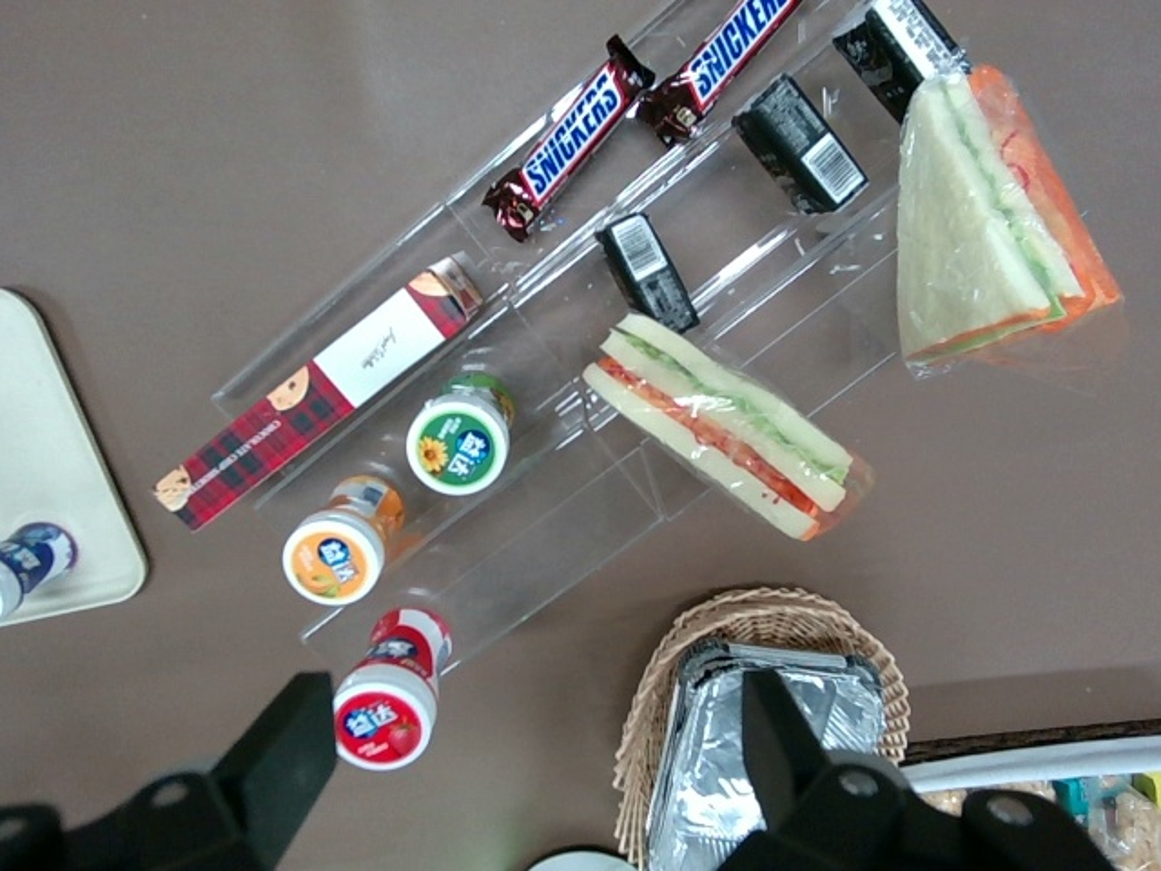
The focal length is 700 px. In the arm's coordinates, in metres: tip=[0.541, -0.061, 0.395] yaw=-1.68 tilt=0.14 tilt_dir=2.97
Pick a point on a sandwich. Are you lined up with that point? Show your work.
Sandwich: at (996, 216)
Spot straight below the gripper: (581, 366)
Error right in the image ≈ 0.189 m
Error up in the image ≈ 0.100 m
Image right, in the arm's axes = (cos(yaw), sin(yaw)) = (cos(-1.68), sin(-1.68)) = (-0.109, -0.994)
Image up, in the arm's axes = (-sin(yaw), cos(yaw)) = (0.994, -0.109)
Move = error right × image right + error up × image up = 0.189 × (-0.109, -0.994) + 0.100 × (0.994, -0.109) = (0.079, -0.199) m
Target = tip + move = (0.541, -0.061) + (0.079, -0.199) = (0.620, -0.260) m
Length of the move = √(0.079² + (-0.199)²) = 0.214 m
Lined up (within 0.02 m)? 0.214 ≥ 0.02, so no
